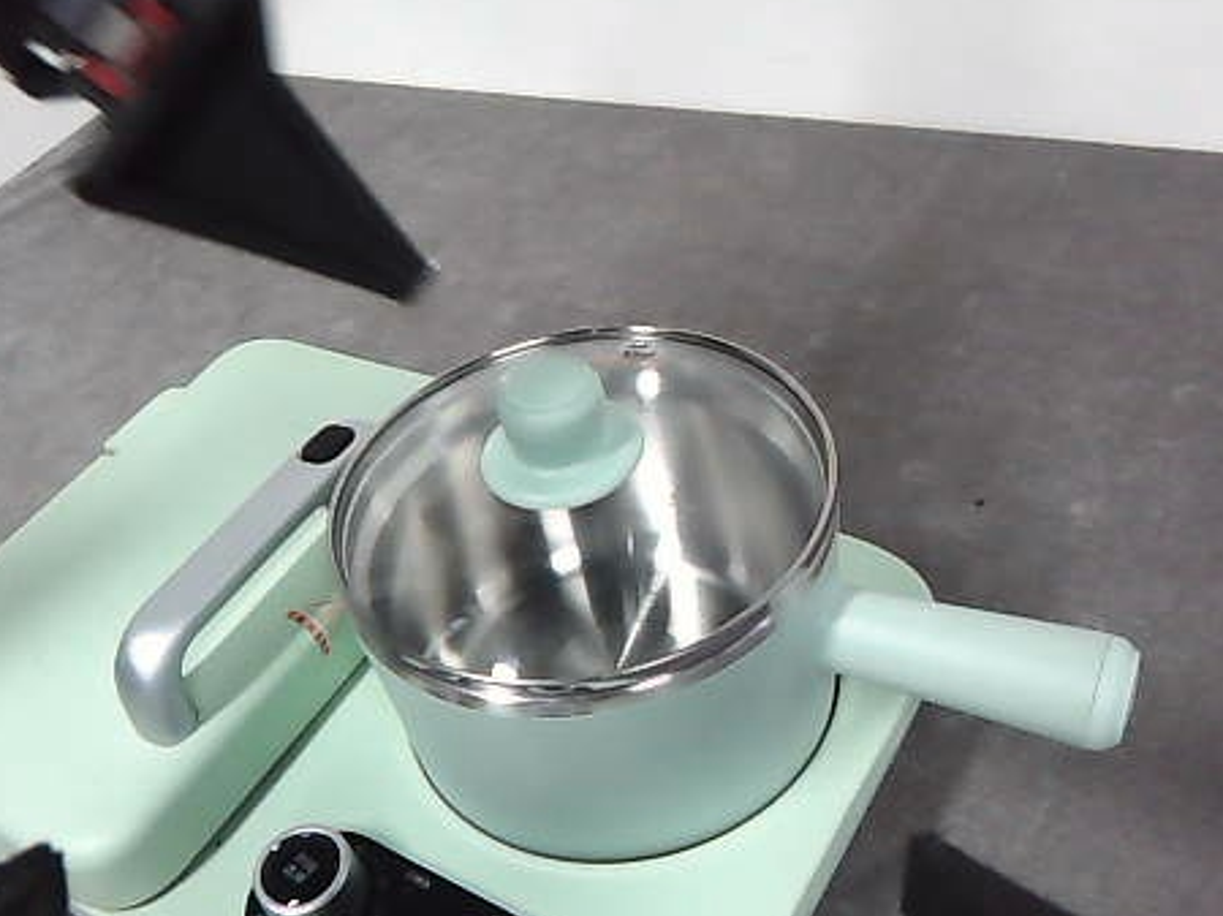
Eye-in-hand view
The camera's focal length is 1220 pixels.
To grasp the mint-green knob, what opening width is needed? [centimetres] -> 4.2
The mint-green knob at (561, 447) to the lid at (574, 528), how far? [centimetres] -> 2.4
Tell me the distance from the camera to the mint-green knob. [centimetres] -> 35.2
